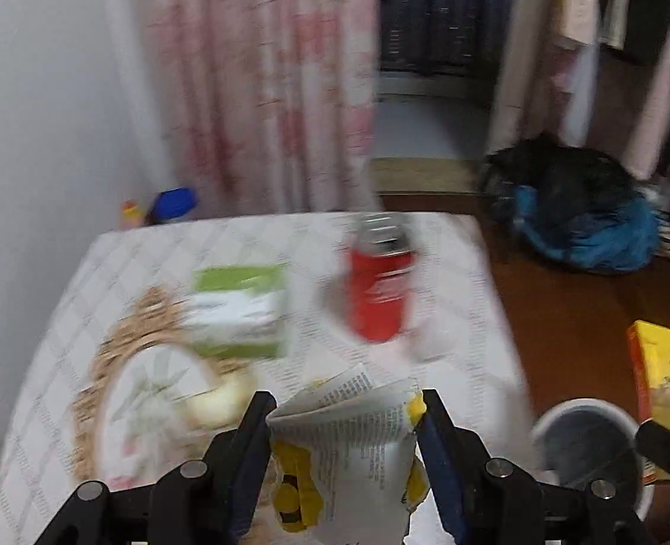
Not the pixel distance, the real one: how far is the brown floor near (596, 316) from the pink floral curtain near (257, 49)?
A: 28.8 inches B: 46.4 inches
B
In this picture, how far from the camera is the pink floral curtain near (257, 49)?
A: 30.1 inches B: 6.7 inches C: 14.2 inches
A
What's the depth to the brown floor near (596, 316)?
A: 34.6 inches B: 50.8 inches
A
